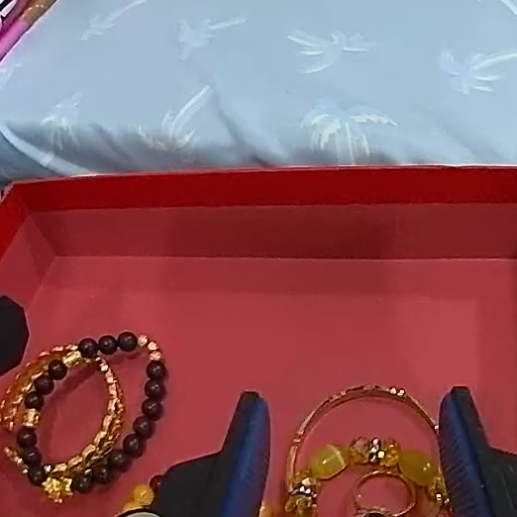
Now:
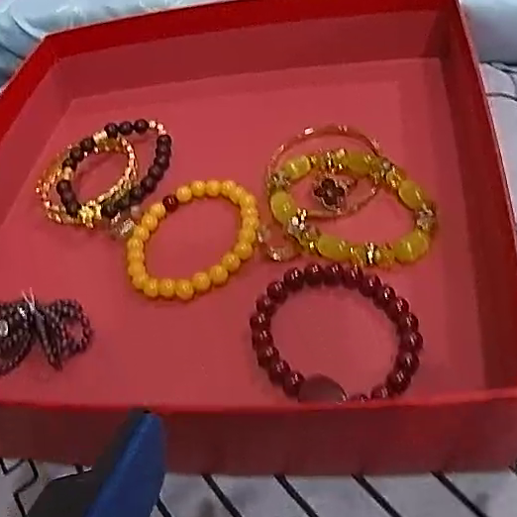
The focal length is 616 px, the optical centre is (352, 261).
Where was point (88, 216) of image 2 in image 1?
[55, 490]
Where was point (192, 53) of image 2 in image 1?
[199, 229]
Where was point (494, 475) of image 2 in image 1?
out of view
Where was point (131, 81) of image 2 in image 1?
[123, 250]
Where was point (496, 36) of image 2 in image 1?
out of view
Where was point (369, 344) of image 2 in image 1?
out of view
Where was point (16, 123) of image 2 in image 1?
out of view
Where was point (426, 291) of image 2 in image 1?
out of view
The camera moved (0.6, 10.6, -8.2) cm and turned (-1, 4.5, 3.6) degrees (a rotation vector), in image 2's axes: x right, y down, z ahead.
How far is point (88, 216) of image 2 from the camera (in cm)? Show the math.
Same point in image 1: (55, 490)
Lens distortion: too large to triangulate
Depth ≈ 26.3 cm
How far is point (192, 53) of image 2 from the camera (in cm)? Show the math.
Same point in image 1: (199, 229)
Lens distortion: too large to triangulate
Depth ≈ 33.2 cm
